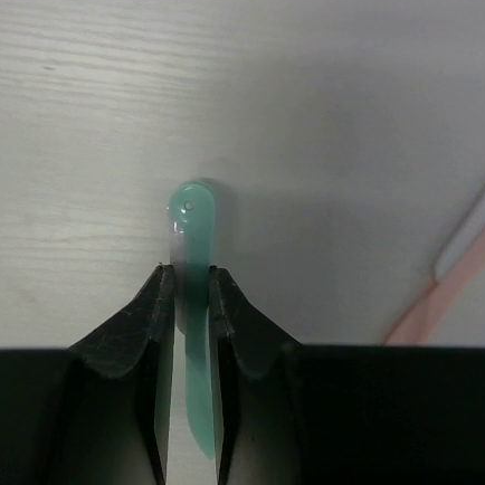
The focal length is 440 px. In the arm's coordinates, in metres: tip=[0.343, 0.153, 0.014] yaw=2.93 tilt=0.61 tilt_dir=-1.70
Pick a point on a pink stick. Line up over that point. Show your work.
Pink stick: pixel (481, 239)
Going straight down, the gripper lands at: (191, 276)
Error right in the image ≈ 0.100 m
Error up in the image ≈ 0.010 m
Image right, in the arm's axes = (cos(yaw), sin(yaw)) = (cos(2.93), sin(2.93)) = (-0.978, 0.210)
Image up, in the arm's axes = (-sin(yaw), cos(yaw)) = (-0.210, -0.978)
Move = error right · image right + error up · image up = 0.100 · (-0.978, 0.210) + 0.010 · (-0.210, -0.978) = (-0.100, 0.011) m
Goal = tip + move = (0.343, 0.153) + (-0.100, 0.011) = (0.243, 0.164) m
Distance to move = √((-0.100)² + 0.011²) = 0.101 m
Lined up already (within 0.02 m)? 0.101 ≥ 0.02, so no
